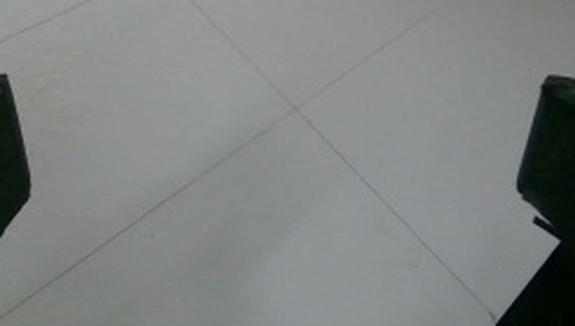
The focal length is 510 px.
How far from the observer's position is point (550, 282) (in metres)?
0.20

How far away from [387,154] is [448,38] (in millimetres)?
78

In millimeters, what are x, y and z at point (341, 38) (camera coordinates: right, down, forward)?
(24, -58, 234)

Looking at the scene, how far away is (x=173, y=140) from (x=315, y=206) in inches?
2.33

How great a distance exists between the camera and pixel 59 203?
168 millimetres

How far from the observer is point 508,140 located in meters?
0.23

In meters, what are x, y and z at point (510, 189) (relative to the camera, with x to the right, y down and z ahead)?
(0.092, 0.011, 0.220)

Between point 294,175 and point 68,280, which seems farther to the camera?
point 294,175

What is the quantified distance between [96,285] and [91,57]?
0.302ft

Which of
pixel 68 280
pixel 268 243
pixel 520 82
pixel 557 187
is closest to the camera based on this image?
pixel 557 187

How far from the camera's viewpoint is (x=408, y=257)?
0.19 m

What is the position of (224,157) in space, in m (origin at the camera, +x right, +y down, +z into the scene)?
(-0.024, -0.002, 0.192)

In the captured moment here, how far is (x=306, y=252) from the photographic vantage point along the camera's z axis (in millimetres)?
184

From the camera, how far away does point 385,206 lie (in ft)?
0.66

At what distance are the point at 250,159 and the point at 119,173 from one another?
4.9 centimetres

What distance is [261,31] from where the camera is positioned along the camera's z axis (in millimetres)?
224

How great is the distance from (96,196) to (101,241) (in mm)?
16

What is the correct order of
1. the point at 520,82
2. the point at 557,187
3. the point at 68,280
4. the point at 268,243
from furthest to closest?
1. the point at 520,82
2. the point at 268,243
3. the point at 68,280
4. the point at 557,187

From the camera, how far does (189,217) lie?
0.18 m

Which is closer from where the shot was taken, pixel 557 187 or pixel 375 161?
pixel 557 187

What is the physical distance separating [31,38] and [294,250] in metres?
0.13

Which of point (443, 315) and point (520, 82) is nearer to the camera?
point (443, 315)

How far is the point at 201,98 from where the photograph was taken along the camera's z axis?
7.92 inches
